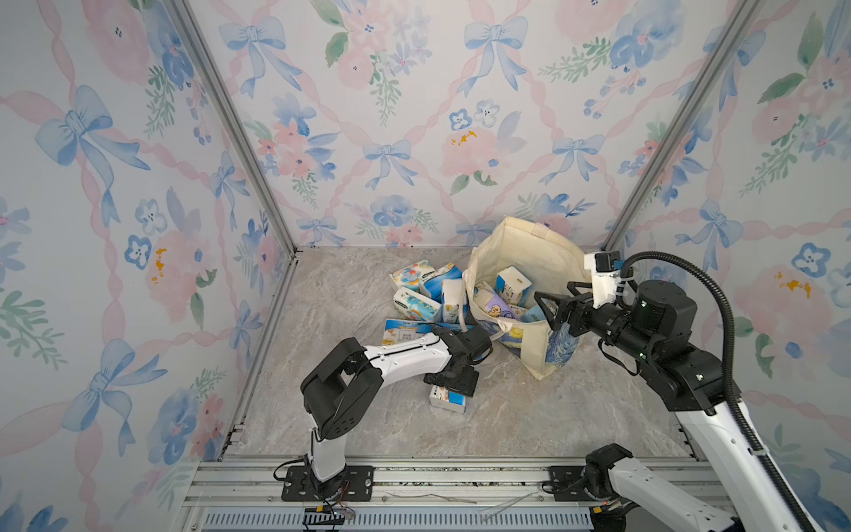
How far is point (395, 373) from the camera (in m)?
0.521
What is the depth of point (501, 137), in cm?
95.0
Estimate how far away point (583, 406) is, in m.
0.875
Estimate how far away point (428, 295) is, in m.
1.003
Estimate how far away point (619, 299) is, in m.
0.535
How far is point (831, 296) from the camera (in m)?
0.561
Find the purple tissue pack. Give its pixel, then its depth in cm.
(499, 307), 81.9 cm
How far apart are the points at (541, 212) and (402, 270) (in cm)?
52.7
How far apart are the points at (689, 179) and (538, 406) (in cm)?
73.4
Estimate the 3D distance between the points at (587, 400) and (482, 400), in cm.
28.1
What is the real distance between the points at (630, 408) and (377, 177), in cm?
97.7
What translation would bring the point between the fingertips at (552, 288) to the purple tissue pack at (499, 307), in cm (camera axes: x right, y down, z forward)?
-6.9, 5.0, 17.3
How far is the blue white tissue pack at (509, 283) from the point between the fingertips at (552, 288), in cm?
33.1
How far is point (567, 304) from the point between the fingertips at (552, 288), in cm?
10.7
